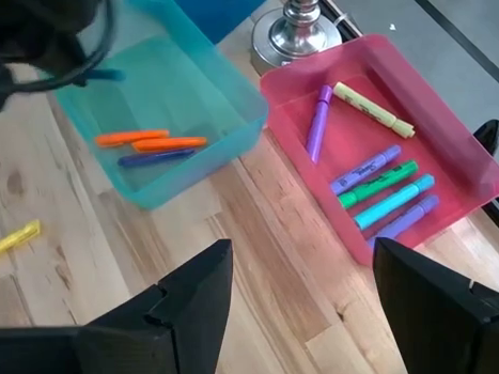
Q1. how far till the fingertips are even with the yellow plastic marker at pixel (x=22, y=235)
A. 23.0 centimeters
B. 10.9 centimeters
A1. A

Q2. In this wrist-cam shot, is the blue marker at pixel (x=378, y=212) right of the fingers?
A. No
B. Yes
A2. B

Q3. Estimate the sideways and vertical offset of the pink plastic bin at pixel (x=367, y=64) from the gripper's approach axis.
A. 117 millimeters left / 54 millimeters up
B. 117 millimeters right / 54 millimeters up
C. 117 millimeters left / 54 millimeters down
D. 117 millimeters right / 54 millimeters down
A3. B

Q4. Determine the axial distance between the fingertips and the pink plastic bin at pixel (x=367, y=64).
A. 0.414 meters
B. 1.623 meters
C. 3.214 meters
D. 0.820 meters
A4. A

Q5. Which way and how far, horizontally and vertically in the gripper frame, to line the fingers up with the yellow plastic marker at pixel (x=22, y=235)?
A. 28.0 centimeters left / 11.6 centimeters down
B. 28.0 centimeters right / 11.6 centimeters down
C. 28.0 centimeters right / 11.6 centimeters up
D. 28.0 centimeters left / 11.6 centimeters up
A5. A

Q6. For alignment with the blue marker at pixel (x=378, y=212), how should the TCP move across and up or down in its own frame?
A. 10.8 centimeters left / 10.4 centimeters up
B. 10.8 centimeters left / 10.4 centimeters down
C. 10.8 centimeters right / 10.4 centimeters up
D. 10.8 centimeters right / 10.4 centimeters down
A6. D

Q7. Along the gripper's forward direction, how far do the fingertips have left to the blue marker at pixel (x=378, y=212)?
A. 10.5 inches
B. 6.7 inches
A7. A

